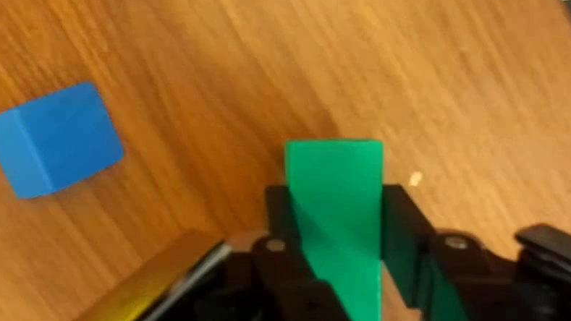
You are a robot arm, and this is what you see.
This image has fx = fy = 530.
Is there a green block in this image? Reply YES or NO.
YES
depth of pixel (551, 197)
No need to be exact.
20 centimetres
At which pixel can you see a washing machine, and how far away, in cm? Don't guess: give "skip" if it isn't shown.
skip
